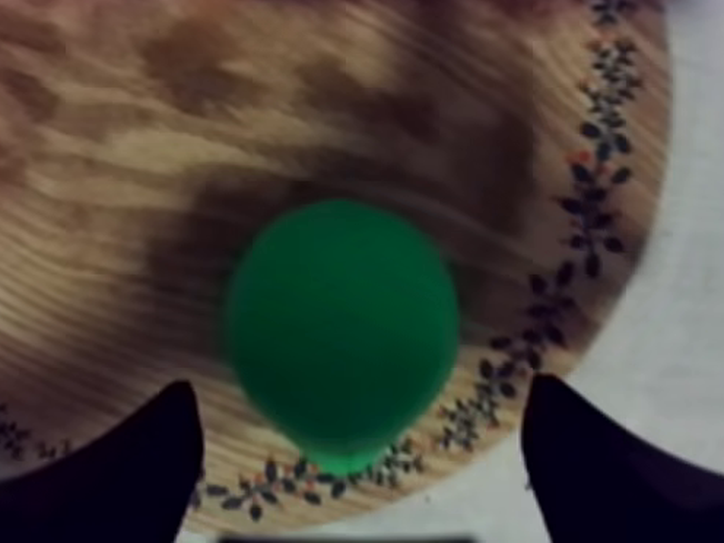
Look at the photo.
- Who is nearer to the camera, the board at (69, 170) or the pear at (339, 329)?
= pear
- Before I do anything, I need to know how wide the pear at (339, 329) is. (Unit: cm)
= 5.8
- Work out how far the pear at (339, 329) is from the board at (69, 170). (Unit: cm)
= 10.1
